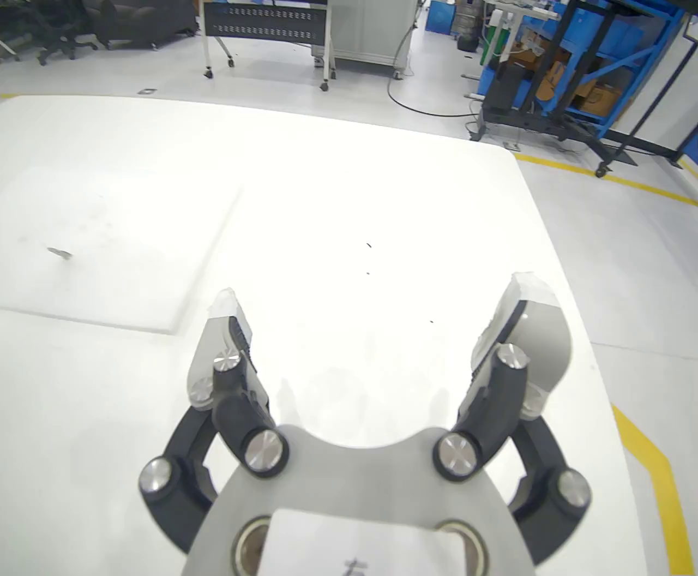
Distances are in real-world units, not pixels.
[INFO] line length point [468, 221] to point [179, 447]: 0.33m
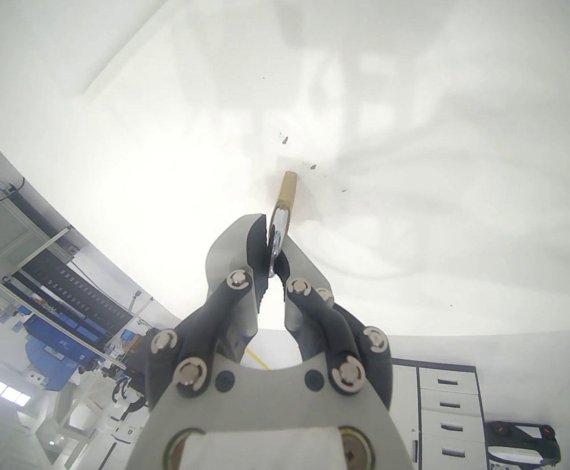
[INFO] line length the white table at [401, 133] to the silver shackle at [286, 193]: 0.07m
